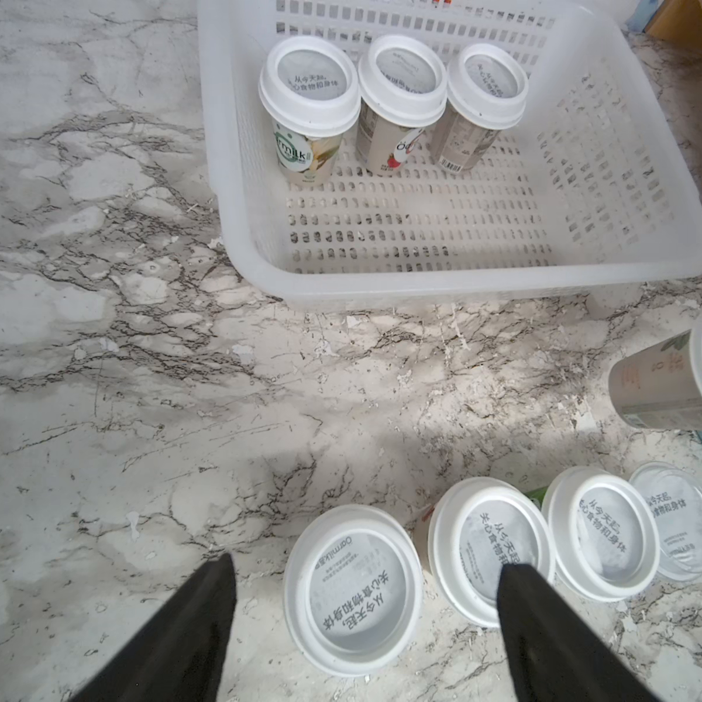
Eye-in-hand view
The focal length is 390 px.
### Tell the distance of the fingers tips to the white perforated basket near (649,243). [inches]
around 13.0 in

